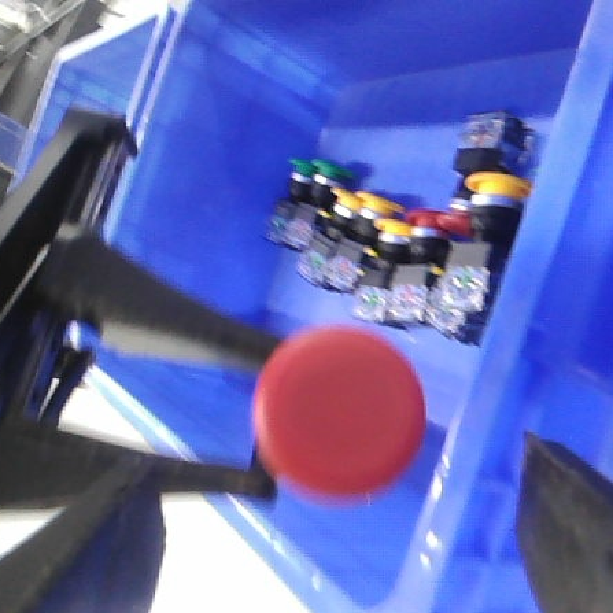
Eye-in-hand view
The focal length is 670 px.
Pick the item nearer the photo's left edge: the red button at (338, 397) or the yellow button at (484, 181)?
The red button
If a robot asked for the rightmost of the yellow button at (484, 181) and the red button at (338, 397) picked the yellow button at (484, 181), did it make a mistake?
No
Comparing closeness to the camera, which of these claims is accurate: the red button at (338, 397) is nearer or the yellow button at (484, 181) is nearer?
The red button is nearer
